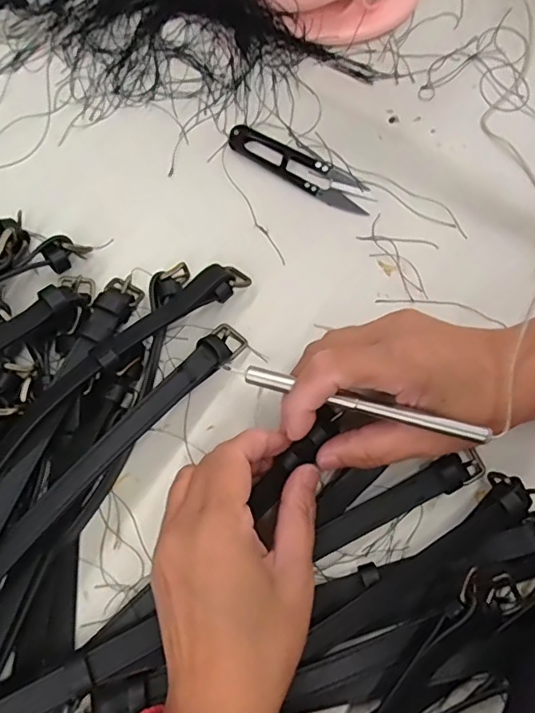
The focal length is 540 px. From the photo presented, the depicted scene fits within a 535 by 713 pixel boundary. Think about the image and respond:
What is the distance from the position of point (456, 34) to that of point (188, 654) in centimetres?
41.6

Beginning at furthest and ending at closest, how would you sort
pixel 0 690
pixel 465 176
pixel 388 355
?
1. pixel 465 176
2. pixel 0 690
3. pixel 388 355

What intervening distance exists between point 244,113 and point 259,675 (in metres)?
0.326

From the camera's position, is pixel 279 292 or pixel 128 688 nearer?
pixel 128 688

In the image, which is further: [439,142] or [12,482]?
[439,142]

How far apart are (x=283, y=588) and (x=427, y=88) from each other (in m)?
0.326

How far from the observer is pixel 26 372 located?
1.027 feet

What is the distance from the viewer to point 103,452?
0.302 meters

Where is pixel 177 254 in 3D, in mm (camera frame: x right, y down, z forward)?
(-58, -66, 349)

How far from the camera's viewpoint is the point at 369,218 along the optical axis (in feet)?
1.156

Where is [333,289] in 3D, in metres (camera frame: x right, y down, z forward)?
(0.042, -0.042, 0.345)

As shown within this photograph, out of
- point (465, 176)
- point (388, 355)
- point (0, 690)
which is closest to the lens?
point (388, 355)

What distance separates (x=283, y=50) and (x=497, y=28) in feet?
0.500

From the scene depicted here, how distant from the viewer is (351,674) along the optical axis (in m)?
0.281

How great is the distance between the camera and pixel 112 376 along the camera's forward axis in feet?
0.994

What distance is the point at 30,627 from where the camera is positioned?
0.299 metres

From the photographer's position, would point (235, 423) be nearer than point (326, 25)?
Yes

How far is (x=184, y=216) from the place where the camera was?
353 millimetres

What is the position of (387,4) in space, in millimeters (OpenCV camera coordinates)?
(82, -240, 369)

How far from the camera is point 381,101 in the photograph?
35.9cm

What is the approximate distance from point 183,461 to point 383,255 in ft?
0.587

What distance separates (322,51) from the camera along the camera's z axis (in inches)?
14.47

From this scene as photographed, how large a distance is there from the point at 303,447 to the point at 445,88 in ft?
0.858
